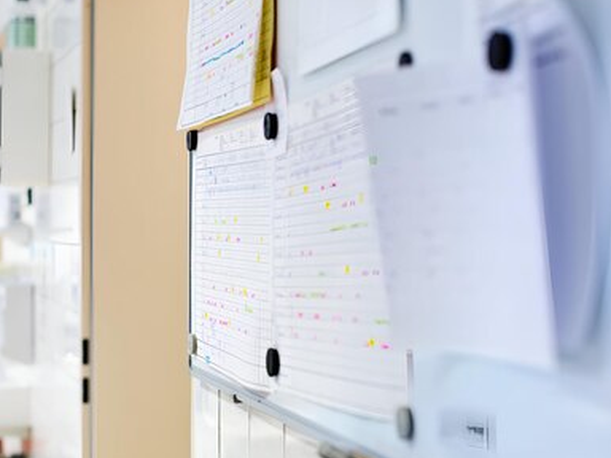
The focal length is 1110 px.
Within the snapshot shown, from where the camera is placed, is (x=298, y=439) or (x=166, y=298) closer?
(x=298, y=439)

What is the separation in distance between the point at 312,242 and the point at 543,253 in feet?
1.61

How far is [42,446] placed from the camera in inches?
144

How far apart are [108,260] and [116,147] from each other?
280mm

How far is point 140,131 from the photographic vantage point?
108 inches

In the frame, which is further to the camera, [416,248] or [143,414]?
[143,414]

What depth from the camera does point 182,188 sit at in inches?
110

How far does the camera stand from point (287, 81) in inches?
54.6

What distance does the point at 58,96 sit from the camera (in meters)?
3.28

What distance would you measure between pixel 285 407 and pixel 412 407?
1.21ft

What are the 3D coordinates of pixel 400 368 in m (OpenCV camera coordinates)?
(0.09, 0.13, 1.08)

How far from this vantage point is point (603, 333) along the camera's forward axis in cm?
78

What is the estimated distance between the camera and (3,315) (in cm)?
371

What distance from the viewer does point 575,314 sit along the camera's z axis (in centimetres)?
80

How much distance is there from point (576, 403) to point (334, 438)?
455 mm

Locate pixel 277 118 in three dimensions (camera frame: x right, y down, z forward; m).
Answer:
(-0.04, -0.14, 1.41)

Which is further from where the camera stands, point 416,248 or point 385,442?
point 385,442

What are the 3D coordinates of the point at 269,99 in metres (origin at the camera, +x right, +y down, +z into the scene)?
(-0.05, -0.17, 1.44)

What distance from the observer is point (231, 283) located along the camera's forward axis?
162 centimetres

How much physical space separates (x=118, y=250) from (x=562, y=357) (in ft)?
6.59

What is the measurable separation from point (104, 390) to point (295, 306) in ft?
4.97

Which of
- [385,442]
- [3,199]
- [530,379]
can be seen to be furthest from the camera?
[3,199]

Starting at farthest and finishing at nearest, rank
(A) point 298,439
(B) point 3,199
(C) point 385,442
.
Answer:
(B) point 3,199, (A) point 298,439, (C) point 385,442
